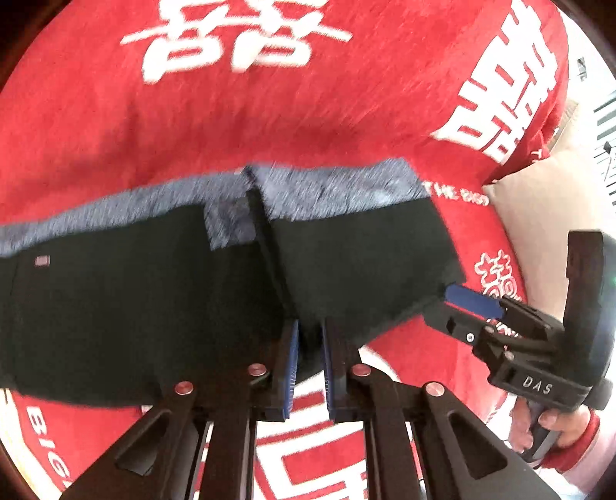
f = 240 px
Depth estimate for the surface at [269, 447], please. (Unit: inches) It's roughly 6.0 inches from the lens.
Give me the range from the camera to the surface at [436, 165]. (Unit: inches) Depth: 13.0 inches.
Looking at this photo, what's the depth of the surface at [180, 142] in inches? I'd say 7.3 inches.
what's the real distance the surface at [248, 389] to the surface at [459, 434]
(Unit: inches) Best guess: 2.7 inches.
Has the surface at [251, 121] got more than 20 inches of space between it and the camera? no
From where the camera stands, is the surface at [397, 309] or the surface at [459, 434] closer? The surface at [459, 434] is the nearer one.
